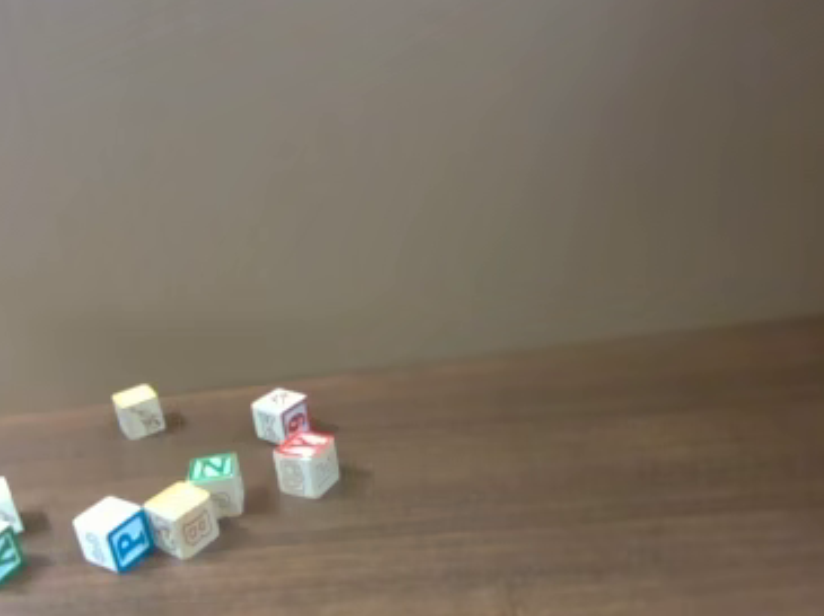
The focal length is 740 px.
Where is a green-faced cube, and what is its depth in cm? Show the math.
Position in the image: (215, 474)
Edges: (215, 454), (215, 511)
Size in the image = 511 - 454 = 57 px
Actual size ≈ 3.5 cm
Depth = focal length × actual size / size in the image = 740 × 3.5 / 57 = 45.4 cm
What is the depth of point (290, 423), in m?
0.53
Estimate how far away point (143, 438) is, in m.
0.58
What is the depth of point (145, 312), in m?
0.62
